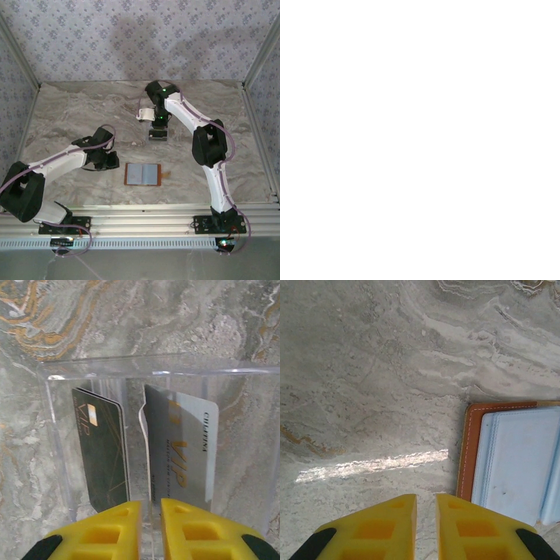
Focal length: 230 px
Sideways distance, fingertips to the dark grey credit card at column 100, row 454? Left: 2.6 cm.
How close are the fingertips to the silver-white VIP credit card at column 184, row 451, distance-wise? Around 2.8 cm.
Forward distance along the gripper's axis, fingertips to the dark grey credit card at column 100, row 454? Around 3.5 cm.
